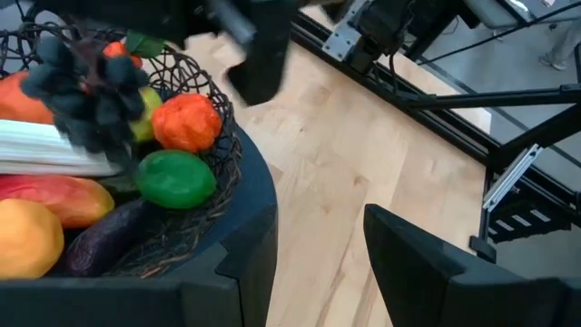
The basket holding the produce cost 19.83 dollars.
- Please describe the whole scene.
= A dark wire or wicker basket full of colorful fruit and vegetables, which may be artificial, sits on a light wooden table. Black gripper parts show at the bottom edge, and another dark, blurry mechanical part reaches in from the top. Black metal framing and cables are visible beyond the table on the right.
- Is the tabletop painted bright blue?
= No, it's light wood.
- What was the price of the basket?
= 19.83 dollars
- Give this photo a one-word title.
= Produce
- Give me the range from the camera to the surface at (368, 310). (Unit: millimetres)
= 417
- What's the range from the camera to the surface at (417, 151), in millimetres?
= 592
